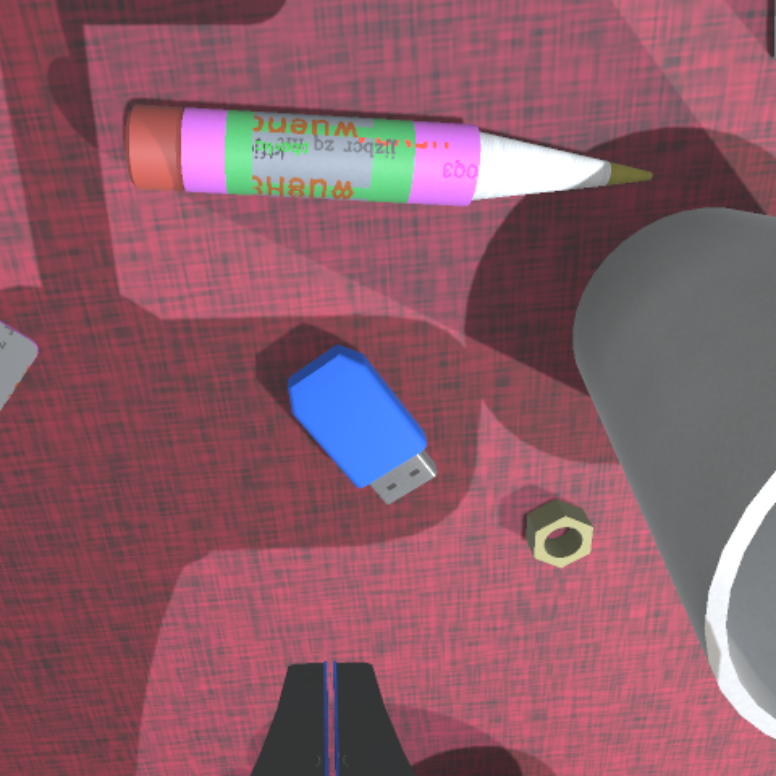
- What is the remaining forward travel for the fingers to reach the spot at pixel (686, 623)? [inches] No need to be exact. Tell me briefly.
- Around 3 inches forward.
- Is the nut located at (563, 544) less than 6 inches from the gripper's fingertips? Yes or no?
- yes
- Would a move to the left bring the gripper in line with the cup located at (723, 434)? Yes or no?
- no
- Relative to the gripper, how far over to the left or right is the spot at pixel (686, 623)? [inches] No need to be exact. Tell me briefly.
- That's 5 inches right.
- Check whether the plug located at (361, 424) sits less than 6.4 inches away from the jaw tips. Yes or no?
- yes
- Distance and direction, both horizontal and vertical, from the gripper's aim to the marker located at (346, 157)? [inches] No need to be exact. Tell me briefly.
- The move is 0 inches right and 3 inches up.
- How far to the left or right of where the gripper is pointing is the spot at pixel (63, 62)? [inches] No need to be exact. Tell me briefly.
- 2 inches left to line up with the spot at pixel (63, 62).
